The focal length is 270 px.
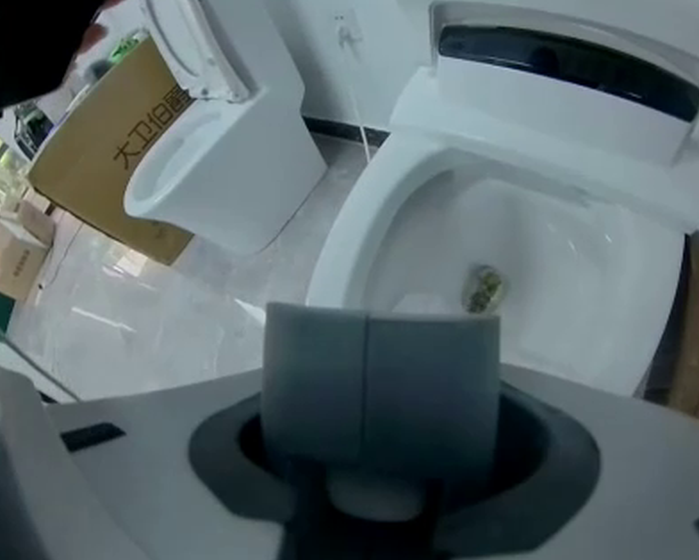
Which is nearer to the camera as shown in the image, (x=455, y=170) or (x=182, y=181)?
(x=455, y=170)

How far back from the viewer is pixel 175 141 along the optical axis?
73.9 cm

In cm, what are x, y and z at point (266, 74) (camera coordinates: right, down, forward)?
(-22.6, -49.0, 54.2)

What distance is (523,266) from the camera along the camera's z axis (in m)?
0.394

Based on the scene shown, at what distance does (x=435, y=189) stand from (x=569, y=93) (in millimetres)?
230

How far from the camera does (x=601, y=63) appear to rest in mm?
130

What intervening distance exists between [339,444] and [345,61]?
0.802 m

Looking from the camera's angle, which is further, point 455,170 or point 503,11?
point 455,170

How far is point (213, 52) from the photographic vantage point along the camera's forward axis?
0.430m

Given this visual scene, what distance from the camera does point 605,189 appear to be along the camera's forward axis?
0.195 m

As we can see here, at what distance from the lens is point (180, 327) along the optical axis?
96.0 cm

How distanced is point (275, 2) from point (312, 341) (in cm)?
87.2

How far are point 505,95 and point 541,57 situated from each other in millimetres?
56

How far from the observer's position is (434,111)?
0.283m

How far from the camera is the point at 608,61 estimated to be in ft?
0.410

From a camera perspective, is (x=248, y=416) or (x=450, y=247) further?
(x=450, y=247)

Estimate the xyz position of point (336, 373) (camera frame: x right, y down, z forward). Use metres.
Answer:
(-0.004, 0.024, 0.071)

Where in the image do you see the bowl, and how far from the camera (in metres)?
(573, 255), 0.304 metres
